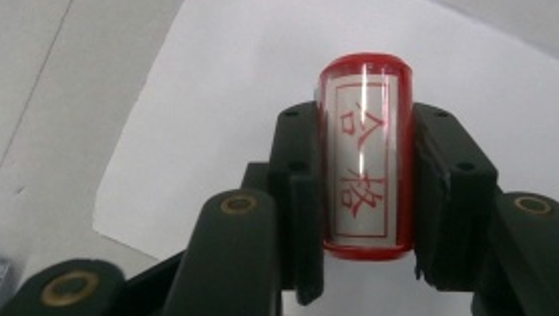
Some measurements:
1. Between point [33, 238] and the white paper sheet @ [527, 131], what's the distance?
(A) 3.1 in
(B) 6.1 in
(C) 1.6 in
(B)
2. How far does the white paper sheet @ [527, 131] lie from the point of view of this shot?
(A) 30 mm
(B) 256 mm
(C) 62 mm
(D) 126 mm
(D)
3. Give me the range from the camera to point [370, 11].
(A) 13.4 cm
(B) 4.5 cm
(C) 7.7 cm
(A)
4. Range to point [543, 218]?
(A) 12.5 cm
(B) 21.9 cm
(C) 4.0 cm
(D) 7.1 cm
(D)
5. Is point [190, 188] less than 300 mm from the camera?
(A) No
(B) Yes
(B)
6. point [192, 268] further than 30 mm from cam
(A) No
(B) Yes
(B)
